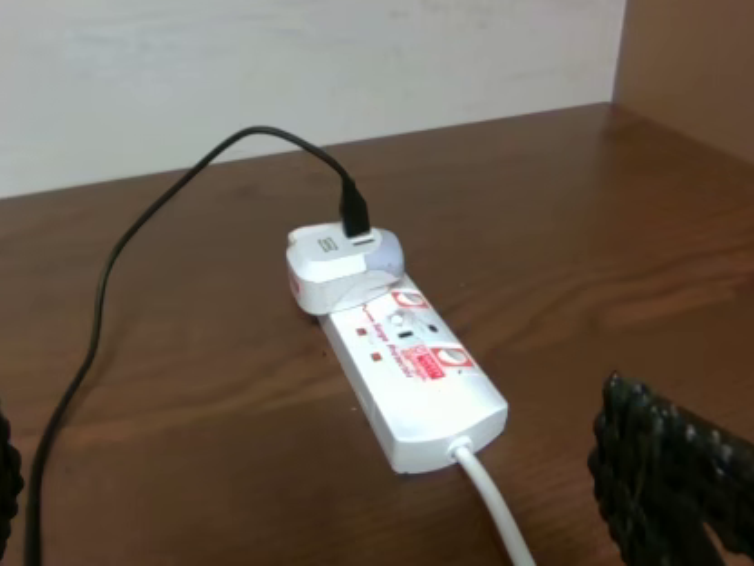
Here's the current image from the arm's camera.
How far is it from the fingertips to the white power strip @ x=415, y=365? I need it in inches. Roughly is fine. Answer in a sentence. The gap is 9 inches.
